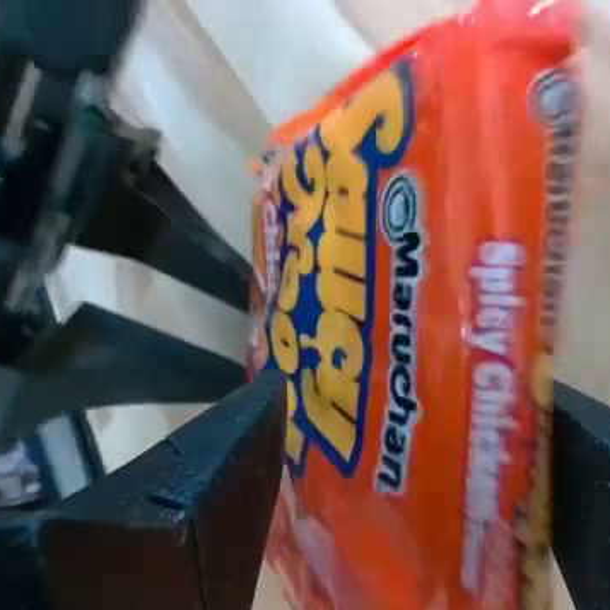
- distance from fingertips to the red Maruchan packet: 3.7 cm
